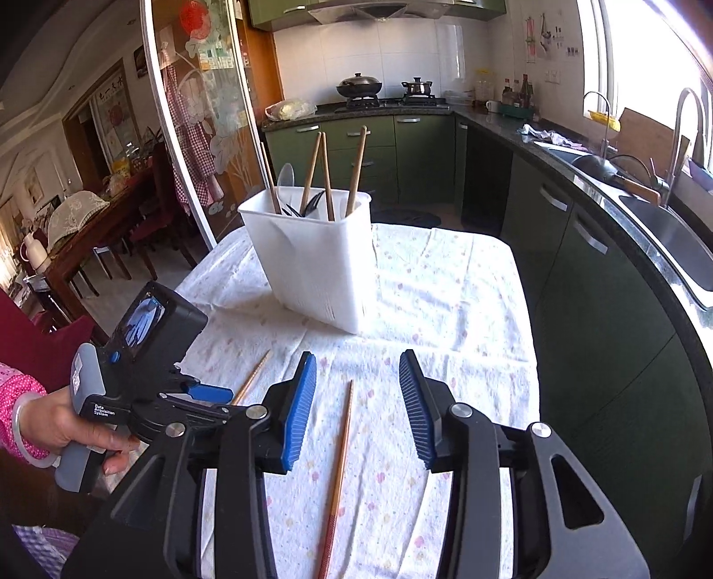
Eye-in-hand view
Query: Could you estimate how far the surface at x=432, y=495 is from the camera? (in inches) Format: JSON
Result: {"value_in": 7.3}
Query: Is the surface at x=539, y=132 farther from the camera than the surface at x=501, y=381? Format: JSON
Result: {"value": true}
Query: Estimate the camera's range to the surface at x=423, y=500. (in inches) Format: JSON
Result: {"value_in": 7.3}
